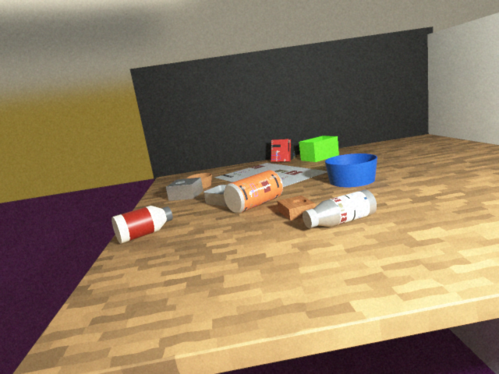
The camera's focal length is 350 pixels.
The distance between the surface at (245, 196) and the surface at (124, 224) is 23.6 centimetres.
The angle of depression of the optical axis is 15 degrees.
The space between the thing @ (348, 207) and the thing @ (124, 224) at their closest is 26.8 centimetres.
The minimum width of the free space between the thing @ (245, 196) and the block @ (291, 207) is 4.1 centimetres.
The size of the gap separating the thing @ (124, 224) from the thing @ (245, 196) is 11.6 centimetres.
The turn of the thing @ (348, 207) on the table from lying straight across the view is 21 degrees.
